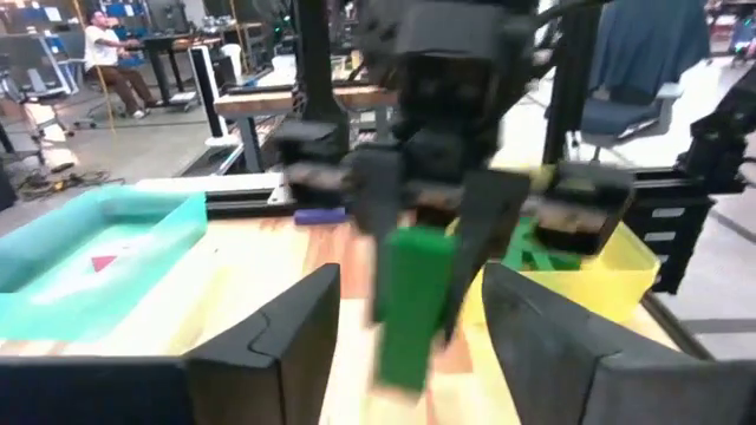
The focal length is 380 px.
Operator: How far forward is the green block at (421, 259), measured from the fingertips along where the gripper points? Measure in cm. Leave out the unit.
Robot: 2.6
